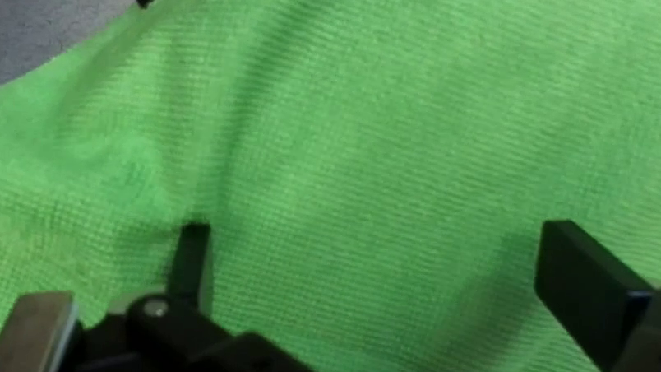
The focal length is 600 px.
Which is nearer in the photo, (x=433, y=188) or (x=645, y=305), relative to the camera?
(x=645, y=305)

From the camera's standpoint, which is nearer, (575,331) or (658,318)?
(658,318)

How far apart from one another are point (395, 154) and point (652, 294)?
68 mm

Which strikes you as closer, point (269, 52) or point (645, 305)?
point (645, 305)

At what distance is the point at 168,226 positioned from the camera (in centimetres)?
15.5

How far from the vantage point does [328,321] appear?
0.545ft

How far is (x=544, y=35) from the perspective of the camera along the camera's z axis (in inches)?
6.79

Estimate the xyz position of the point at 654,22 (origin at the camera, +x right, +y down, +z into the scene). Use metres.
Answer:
(0.090, -0.046, 0.178)

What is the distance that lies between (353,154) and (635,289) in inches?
2.87

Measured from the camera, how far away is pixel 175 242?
157mm

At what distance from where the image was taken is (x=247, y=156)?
162mm

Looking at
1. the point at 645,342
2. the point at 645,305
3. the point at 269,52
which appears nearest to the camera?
the point at 645,342

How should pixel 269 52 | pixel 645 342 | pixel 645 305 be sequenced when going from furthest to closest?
pixel 269 52 → pixel 645 305 → pixel 645 342

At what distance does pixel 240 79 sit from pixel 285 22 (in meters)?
0.019

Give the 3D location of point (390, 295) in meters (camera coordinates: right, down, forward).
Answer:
(0.016, 0.030, 0.168)

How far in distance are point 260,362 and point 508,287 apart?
4.05 inches

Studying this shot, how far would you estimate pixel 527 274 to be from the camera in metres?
0.175

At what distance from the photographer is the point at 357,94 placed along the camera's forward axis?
16.6cm

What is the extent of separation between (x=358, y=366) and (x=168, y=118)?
3.37 inches

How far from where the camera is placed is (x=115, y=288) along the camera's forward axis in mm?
153

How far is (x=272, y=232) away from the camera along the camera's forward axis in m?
0.163

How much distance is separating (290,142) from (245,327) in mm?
52

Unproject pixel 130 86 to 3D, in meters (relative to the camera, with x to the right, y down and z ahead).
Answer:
(-0.054, -0.027, 0.158)
